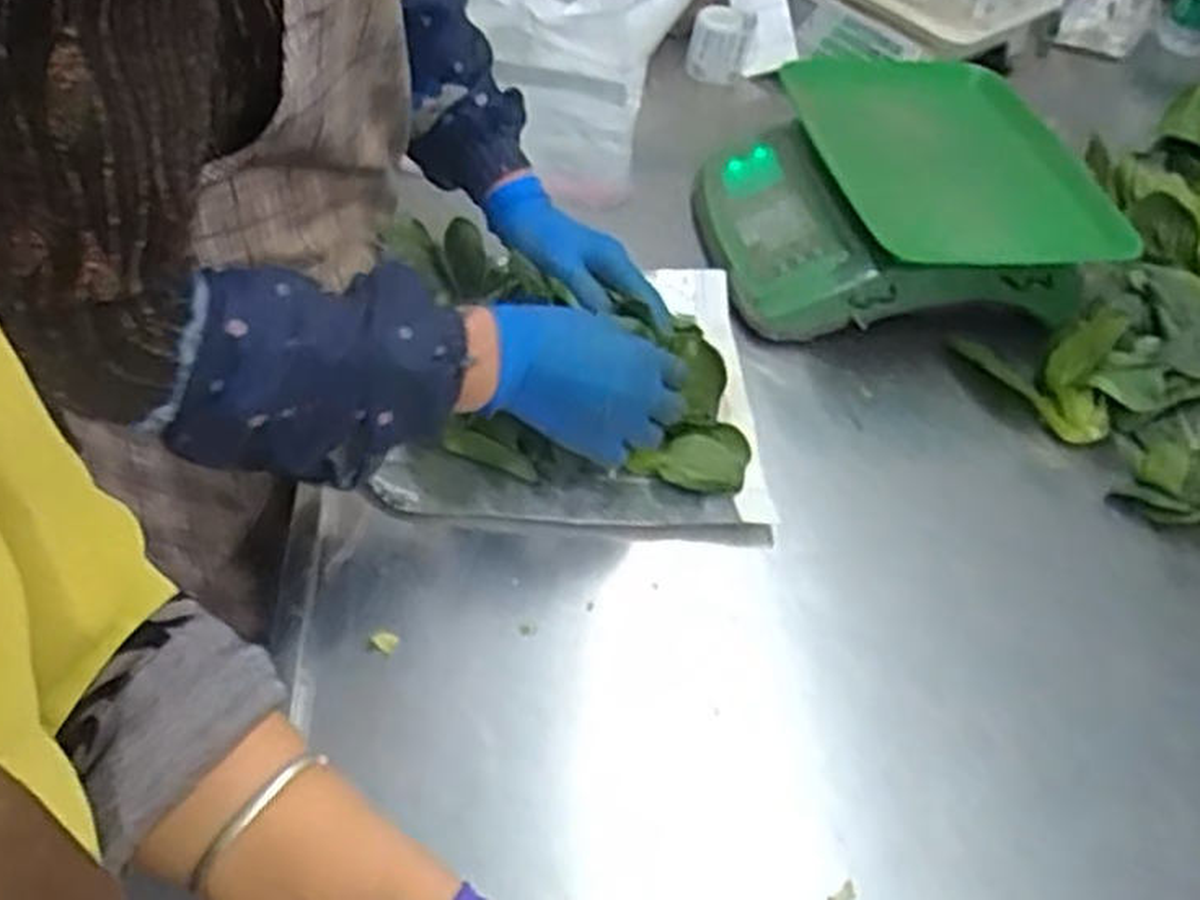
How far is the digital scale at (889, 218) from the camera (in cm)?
96.1
